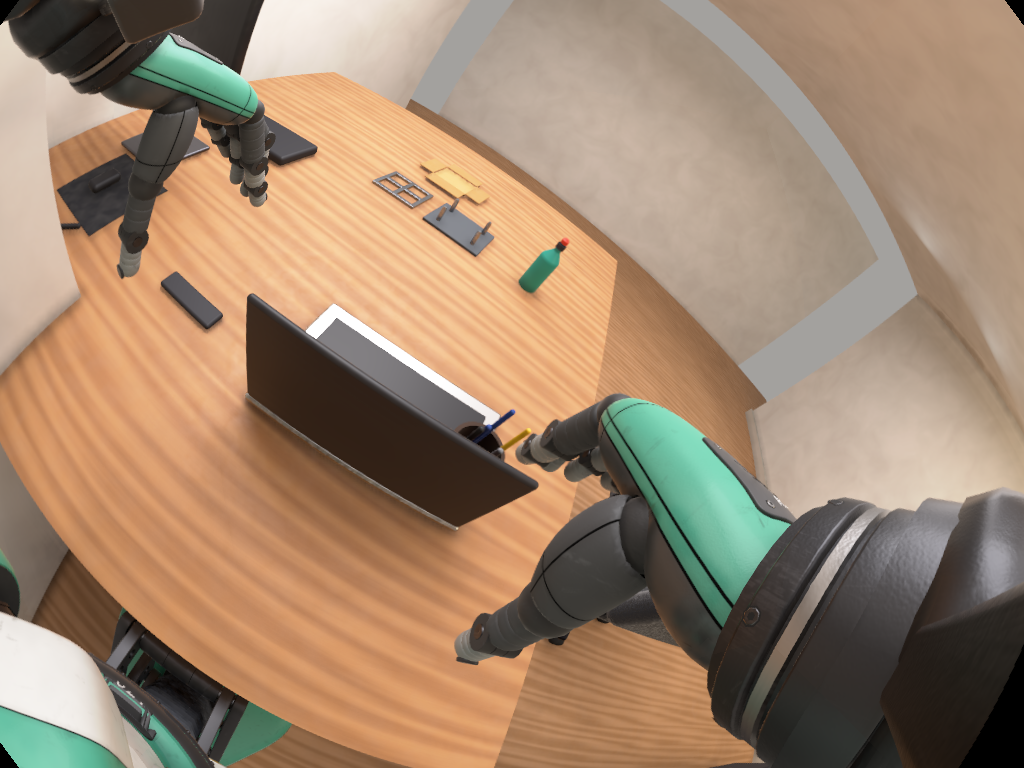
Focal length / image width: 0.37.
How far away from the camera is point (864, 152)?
1608mm

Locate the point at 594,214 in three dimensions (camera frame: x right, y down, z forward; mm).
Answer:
(1009, -2074, 4218)

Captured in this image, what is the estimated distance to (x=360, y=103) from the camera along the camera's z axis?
1.381 meters

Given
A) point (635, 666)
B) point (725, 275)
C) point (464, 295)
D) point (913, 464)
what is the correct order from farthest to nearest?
point (725, 275)
point (913, 464)
point (635, 666)
point (464, 295)

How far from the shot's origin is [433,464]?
1.642ft

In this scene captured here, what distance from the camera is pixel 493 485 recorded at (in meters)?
0.496

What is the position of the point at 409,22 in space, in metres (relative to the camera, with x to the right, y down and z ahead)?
(-0.769, -2.713, 1.821)

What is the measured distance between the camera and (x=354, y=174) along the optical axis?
105.1 centimetres

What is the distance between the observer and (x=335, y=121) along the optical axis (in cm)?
117.7

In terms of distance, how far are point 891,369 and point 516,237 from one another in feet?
12.859

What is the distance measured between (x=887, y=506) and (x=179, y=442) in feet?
13.128

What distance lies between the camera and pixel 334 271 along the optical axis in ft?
2.658

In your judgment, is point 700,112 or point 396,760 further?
point 700,112

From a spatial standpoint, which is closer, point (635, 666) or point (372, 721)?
point (372, 721)

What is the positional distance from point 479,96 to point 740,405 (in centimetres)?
493.9

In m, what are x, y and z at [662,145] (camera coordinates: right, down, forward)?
(1.685, -2.671, 3.400)

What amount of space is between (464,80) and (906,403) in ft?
19.082

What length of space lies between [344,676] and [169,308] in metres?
0.740

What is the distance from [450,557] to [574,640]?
1212 millimetres

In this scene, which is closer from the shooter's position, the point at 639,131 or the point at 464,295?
the point at 464,295

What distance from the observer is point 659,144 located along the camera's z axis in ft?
11.167

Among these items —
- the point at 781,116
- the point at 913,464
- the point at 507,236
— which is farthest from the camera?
the point at 781,116

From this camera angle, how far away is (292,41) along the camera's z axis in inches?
47.18
